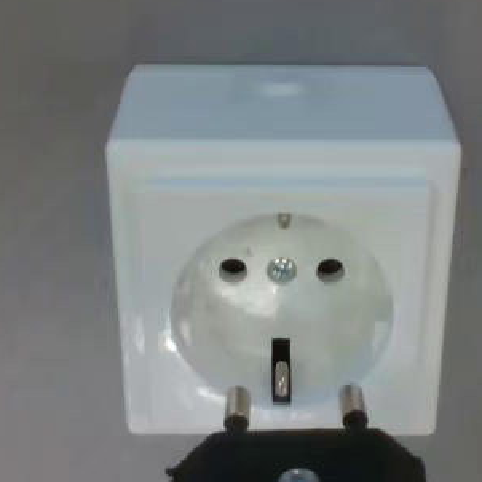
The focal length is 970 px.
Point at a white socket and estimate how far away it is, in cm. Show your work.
Location: (281, 197)
Edge pixels: (114, 249), (449, 249)
Size in pixels = 449 - 114 = 335 px
Physical size ~ 5.9 cm
Distance from the camera = focal length * physical size / size in pixels = 970 * 5.9 / 335 = 17.1 cm
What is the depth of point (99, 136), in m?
0.210
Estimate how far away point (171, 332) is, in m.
0.175
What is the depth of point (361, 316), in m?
0.183
